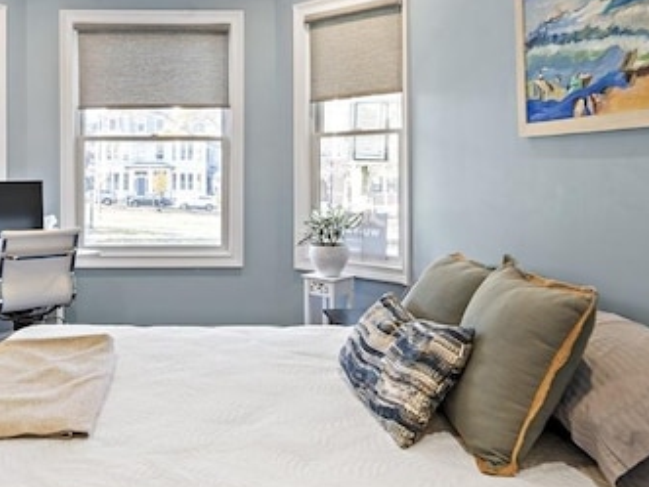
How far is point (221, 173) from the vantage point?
4.60m

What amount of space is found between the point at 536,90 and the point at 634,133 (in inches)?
21.5

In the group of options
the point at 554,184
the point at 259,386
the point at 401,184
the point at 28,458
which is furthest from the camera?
the point at 401,184

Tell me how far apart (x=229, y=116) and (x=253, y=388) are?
295 cm

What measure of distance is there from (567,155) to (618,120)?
313mm

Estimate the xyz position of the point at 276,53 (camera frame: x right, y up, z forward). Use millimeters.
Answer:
(-345, 1302, 4541)

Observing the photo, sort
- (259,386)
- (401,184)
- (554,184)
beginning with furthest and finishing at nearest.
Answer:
(401,184)
(554,184)
(259,386)

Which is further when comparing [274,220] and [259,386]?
[274,220]

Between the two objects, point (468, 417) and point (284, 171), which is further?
point (284, 171)

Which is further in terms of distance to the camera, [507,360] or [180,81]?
[180,81]

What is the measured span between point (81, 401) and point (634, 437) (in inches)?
51.1

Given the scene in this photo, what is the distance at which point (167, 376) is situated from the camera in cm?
205

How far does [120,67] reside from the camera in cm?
441

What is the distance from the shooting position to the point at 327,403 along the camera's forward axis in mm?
1871

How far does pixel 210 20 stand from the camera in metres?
4.49

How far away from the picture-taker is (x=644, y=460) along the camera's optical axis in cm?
143

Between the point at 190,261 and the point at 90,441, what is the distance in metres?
3.08

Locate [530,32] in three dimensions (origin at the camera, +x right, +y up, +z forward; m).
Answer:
(0.74, 0.78, 2.62)

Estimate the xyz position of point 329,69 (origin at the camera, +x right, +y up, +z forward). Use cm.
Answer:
(1, 114, 438)

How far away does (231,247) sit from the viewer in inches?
180

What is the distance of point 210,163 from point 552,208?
268 centimetres

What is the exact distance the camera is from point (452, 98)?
3.43m

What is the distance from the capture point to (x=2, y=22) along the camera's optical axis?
4144mm
